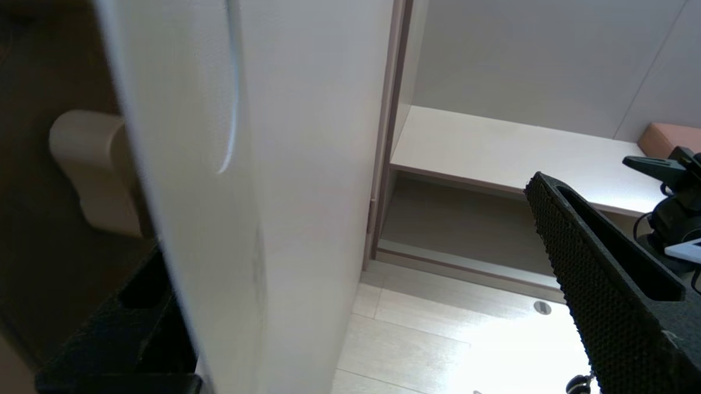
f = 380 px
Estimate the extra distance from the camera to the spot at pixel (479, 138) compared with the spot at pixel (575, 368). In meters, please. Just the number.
0.24
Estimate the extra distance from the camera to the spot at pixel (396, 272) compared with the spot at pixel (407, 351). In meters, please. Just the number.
0.22
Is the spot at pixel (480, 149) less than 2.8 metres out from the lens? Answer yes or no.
Yes
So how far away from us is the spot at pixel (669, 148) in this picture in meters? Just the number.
1.24
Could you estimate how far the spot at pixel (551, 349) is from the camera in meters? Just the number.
1.15
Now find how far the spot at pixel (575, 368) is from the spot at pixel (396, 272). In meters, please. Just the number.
0.60
